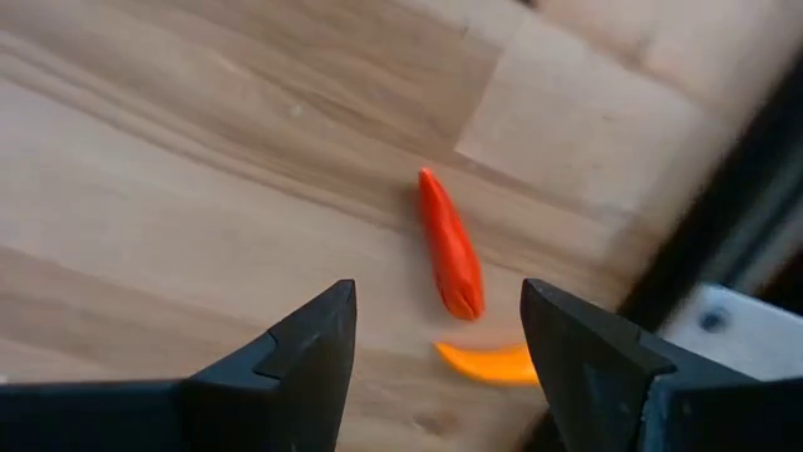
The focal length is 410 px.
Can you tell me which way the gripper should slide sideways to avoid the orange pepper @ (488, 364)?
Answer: left
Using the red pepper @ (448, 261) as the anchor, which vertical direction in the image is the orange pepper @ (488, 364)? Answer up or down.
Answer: down
